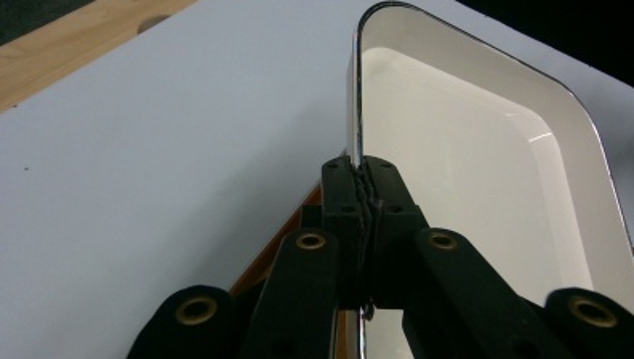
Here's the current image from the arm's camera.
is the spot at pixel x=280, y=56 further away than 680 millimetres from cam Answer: no
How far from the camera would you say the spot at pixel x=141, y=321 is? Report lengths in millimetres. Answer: About 208 millimetres from the camera.
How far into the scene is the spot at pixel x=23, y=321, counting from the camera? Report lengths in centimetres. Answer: Roughly 20.2 centimetres from the viewpoint.
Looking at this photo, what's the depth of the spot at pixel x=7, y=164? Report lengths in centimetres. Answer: 24.9 centimetres, roughly.
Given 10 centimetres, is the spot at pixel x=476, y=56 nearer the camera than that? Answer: no
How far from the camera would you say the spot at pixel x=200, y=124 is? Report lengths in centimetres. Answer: The depth is 28.3 centimetres.
